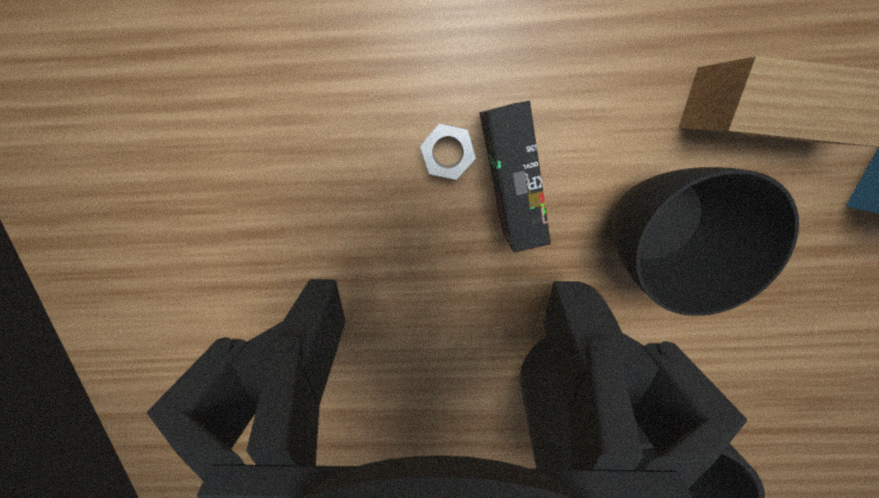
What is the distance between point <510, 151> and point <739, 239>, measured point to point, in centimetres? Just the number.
9.7
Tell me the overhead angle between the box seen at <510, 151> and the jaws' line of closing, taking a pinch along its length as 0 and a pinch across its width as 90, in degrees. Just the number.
76
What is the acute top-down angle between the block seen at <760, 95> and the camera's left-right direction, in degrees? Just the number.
6
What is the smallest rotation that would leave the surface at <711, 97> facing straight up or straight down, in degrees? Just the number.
90
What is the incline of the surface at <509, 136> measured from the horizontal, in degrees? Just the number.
0
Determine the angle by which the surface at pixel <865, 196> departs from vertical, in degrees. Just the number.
0
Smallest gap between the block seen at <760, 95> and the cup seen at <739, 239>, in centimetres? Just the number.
1.2
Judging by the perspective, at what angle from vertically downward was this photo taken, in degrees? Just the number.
21
